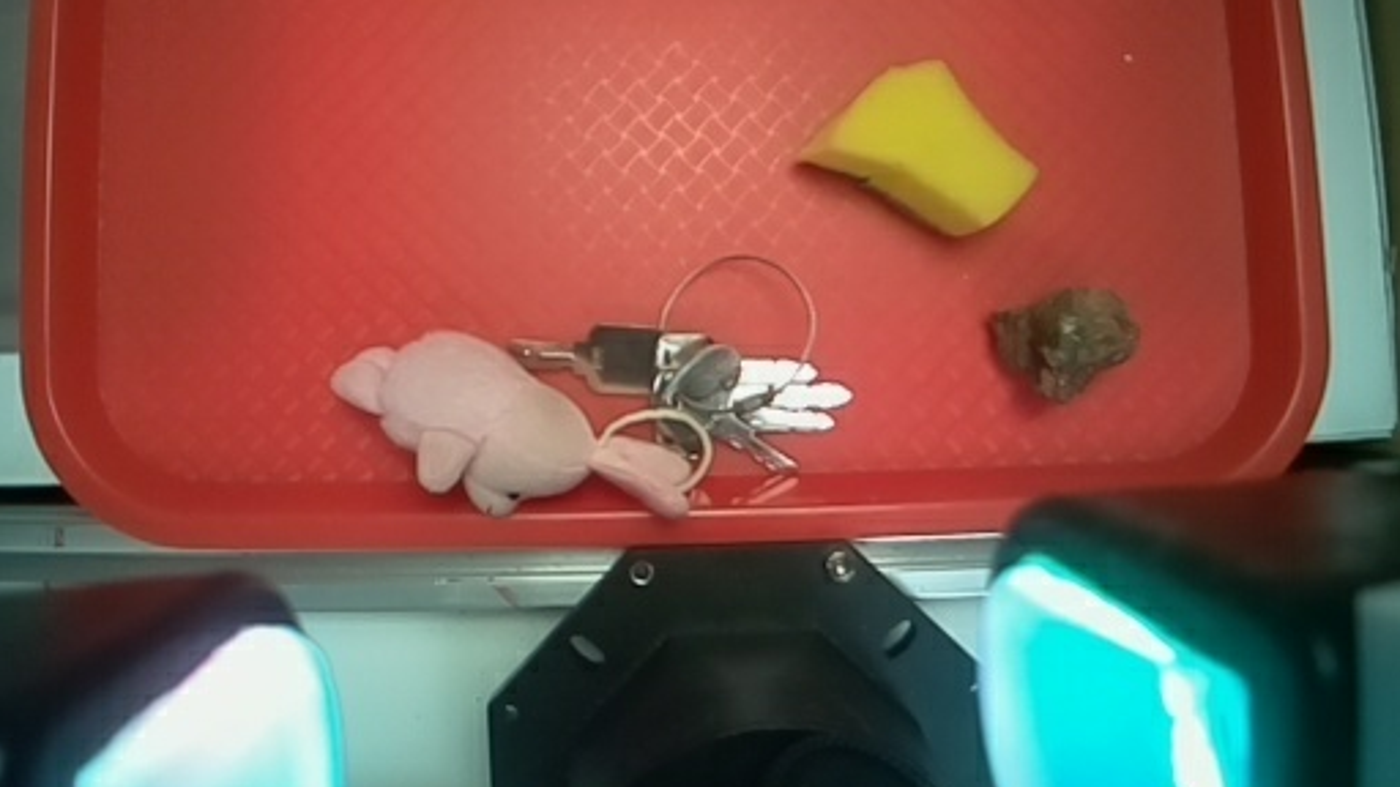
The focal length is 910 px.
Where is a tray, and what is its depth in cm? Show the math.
Location: (384, 56)
Opposite edges: (28, 97), (1305, 97)
Span in the image = 1305 − 28 = 1277 px
Real span ≈ 42.4 cm
Depth = focal length × real span / span in the image = 910 × 42.4 / 1277 = 30.2 cm
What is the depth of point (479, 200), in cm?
29.8
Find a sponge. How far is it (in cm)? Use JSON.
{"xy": [922, 151], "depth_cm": 28.1}
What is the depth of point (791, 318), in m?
0.30
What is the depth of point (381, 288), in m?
0.30
